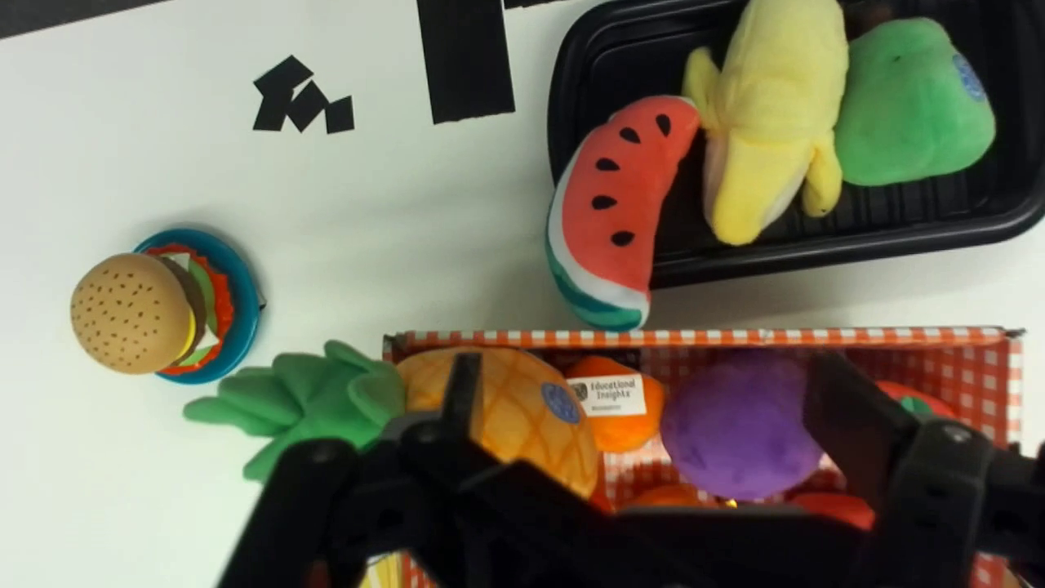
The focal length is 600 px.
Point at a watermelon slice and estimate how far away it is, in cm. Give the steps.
Pixel: (618, 176)
Edge pixels: (556, 190), (658, 217)
Size in the image = √((658 - 556)² + (217 - 190)²) = 106 px
Actual size ≈ 4.8 cm
Distance from the camera = focal length · actual size / size in the image = 600 · 4.8 / 106 = 27.2 cm
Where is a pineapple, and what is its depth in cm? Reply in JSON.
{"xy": [535, 421], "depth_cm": 23.2}
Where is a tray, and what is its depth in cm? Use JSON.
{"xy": [967, 209], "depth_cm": 32.0}
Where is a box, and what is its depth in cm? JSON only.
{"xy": [956, 362], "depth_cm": 26.3}
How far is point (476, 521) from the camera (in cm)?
9.2
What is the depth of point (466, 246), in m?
0.363
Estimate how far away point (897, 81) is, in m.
0.276
